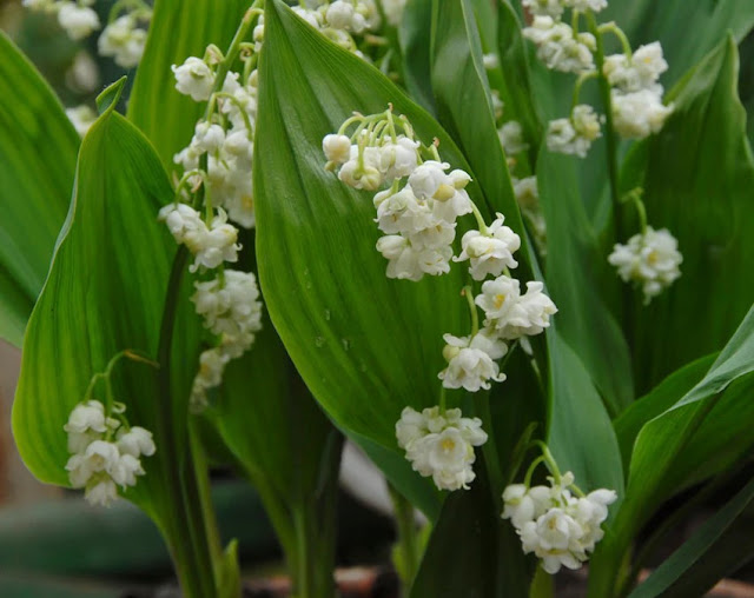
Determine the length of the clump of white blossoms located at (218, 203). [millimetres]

84 millimetres end to end.

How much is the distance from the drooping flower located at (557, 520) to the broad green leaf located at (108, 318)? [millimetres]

112 millimetres or so.

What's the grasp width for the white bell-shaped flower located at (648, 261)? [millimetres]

My estimate is 17 millimetres.

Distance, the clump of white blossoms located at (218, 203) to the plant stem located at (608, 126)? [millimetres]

The distance is about 96 millimetres.

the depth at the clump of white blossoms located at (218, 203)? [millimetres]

Roughly 303 millimetres from the viewpoint.

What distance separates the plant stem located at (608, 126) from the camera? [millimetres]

It's 337 millimetres away.

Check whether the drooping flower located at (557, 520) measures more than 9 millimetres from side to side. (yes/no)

yes

